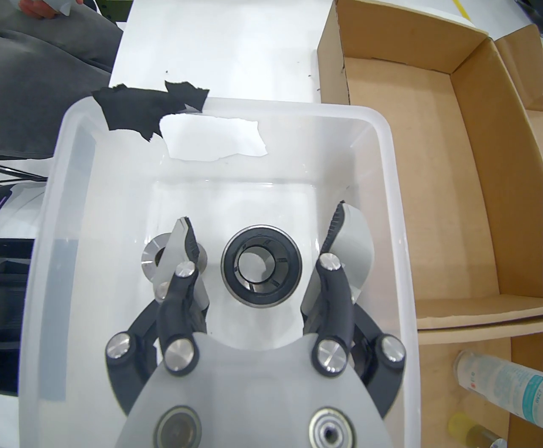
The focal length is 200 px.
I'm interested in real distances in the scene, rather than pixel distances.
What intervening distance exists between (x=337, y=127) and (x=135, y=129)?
136mm

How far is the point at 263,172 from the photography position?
200 mm

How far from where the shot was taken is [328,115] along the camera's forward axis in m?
0.12

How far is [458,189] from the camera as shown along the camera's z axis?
226 mm

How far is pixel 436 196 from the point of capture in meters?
0.22

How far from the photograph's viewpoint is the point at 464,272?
20.5 cm

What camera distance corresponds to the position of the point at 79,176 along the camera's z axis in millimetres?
119

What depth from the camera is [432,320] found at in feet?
0.42

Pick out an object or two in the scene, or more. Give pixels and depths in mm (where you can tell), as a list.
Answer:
- smaller silver metal ring (152, 258)
- clear plastic bin (384, 127)
- paper label (212, 137): 146 mm

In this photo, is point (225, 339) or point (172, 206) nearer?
point (225, 339)

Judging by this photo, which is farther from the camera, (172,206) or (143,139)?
(172,206)

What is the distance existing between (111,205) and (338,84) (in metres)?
0.23

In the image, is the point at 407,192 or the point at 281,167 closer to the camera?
the point at 281,167

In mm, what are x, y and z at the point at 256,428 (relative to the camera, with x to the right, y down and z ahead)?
(-2, 49, 44)

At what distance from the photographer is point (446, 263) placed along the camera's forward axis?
0.675 ft

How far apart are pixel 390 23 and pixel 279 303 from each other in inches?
12.77

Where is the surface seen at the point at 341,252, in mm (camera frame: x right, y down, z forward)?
(37, 17, 96)

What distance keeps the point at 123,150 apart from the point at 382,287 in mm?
203
